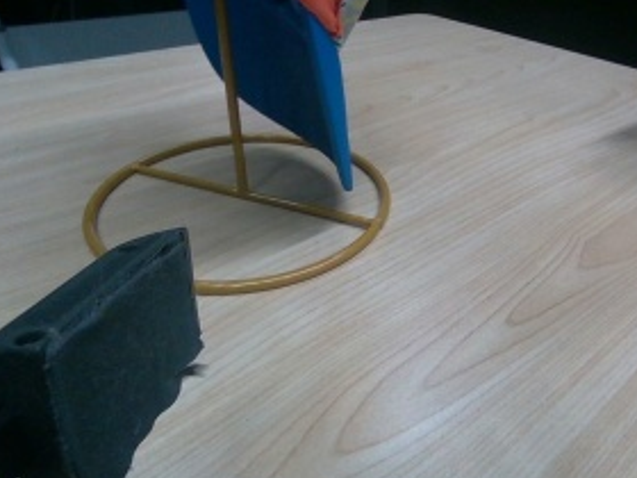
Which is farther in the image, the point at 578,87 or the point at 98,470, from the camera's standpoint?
the point at 578,87

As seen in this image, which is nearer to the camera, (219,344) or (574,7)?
(219,344)

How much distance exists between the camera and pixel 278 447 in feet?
0.511

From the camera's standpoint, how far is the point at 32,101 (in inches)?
16.06

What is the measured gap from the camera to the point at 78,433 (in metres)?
0.065

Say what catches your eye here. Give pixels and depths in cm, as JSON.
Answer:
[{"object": "blue brim", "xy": [265, 53], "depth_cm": 25.2}]

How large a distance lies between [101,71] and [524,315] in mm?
432

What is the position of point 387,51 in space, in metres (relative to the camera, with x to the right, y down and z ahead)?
(0.077, -0.208, 0.538)

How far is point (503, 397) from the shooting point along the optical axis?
0.165 m

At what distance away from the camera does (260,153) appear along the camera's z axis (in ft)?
1.077

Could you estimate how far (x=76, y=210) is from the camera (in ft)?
0.900

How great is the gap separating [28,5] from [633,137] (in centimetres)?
184.2

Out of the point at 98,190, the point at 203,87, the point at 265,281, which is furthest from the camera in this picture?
the point at 203,87

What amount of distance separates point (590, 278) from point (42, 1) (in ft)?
6.273

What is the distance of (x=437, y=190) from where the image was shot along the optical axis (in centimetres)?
28.5

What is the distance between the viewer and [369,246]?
240 mm

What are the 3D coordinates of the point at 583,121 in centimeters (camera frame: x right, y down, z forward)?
(21.3, -9.5, 37.2)

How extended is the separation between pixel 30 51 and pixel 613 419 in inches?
69.97
